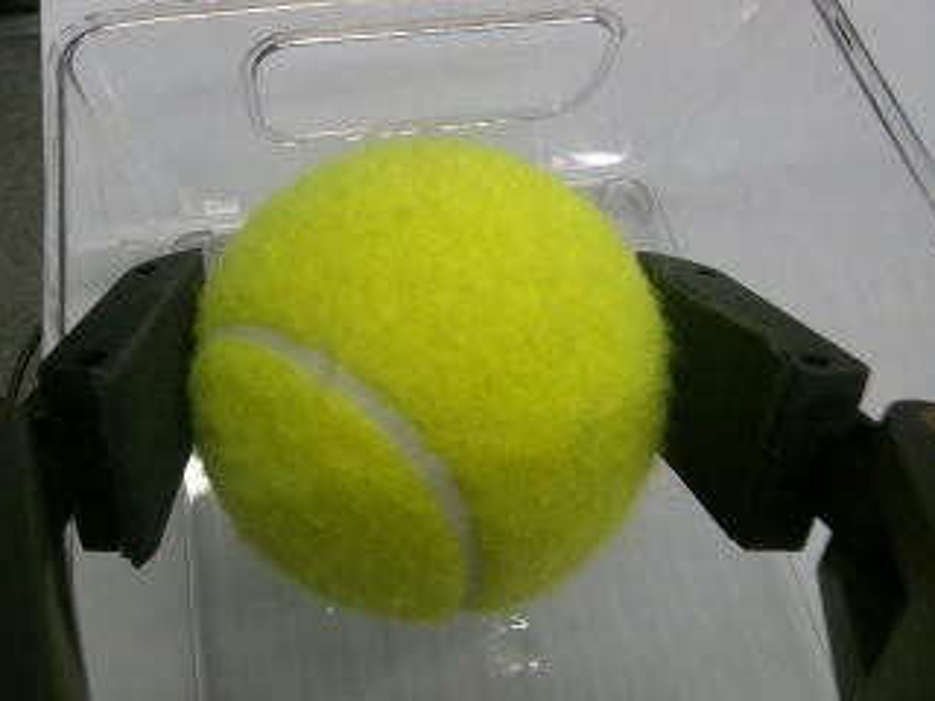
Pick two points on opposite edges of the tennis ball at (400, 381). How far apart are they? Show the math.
True size ~ 6.7 cm
Endpoints: (191, 381), (667, 381)
Size in pixels = 667 - 191 = 476 px
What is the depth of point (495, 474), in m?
0.076
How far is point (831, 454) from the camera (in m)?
0.077
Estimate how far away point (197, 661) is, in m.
0.147
